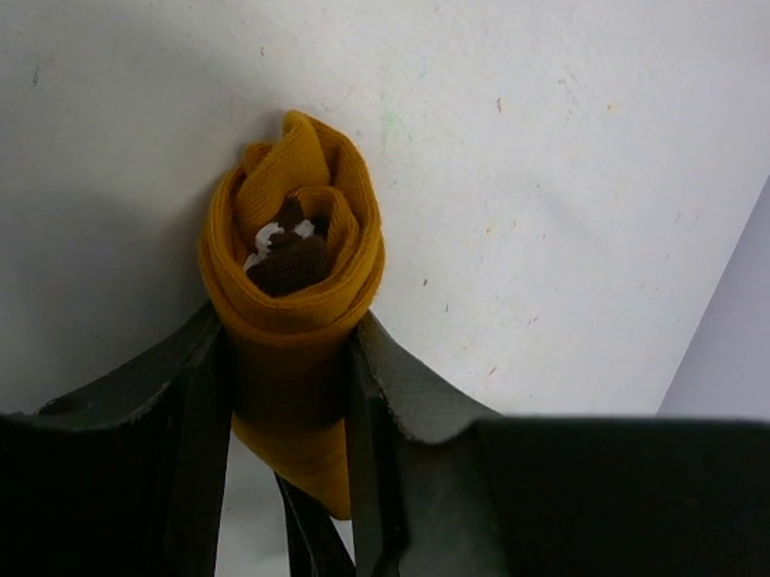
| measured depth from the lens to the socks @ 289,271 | 13.6 cm |
